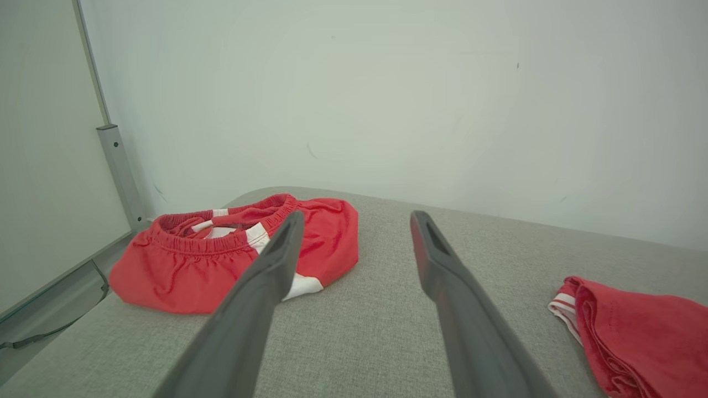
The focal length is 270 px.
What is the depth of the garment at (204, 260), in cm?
24.1
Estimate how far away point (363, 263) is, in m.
0.276
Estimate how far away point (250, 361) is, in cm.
6.3
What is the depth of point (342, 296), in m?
0.238
